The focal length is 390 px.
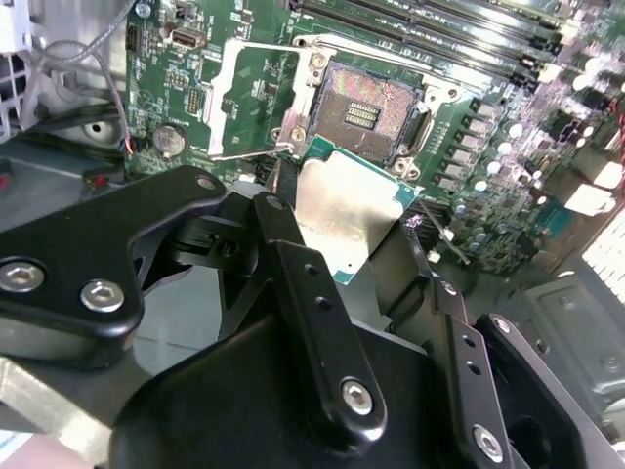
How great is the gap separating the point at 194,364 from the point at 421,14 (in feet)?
0.701

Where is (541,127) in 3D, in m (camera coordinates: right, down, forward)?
(0.145, -0.066, 0.241)

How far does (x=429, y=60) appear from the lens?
0.219 m

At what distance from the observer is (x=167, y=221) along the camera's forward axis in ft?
0.281

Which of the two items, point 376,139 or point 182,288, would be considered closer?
point 182,288

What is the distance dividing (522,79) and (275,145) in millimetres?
151

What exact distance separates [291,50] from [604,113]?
0.189m

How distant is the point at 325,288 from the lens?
8.3 cm

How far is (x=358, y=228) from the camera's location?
0.497ft

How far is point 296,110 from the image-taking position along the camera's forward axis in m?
0.233

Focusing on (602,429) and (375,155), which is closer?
(602,429)

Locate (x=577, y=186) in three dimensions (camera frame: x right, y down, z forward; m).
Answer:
(0.165, -0.029, 0.237)

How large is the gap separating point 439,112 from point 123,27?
0.640 ft

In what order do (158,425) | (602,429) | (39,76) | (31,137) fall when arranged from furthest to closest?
(31,137), (39,76), (602,429), (158,425)

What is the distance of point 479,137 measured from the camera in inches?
9.60

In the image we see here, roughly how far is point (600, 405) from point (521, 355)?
0.133m

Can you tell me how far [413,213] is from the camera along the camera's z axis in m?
0.276

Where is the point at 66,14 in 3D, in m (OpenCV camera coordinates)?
(-0.144, -0.128, 0.224)

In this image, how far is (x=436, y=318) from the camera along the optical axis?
10.4 cm

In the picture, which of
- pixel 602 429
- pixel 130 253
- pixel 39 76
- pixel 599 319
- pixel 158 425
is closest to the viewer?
pixel 158 425

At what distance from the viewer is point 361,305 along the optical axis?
10.17 inches

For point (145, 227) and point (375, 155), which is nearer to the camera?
point (145, 227)
